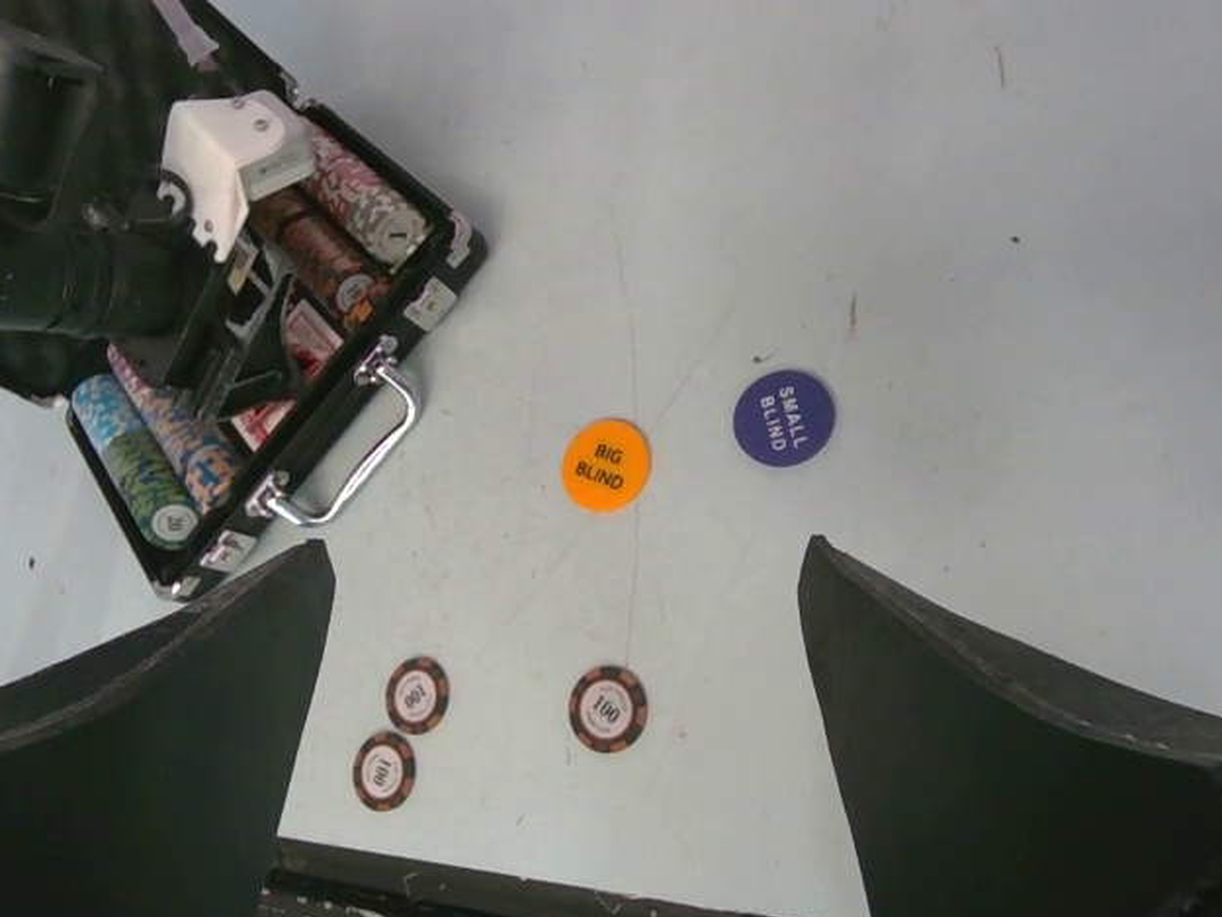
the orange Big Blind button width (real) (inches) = 1.9
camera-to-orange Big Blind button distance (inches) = 17.3
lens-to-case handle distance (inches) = 19.4
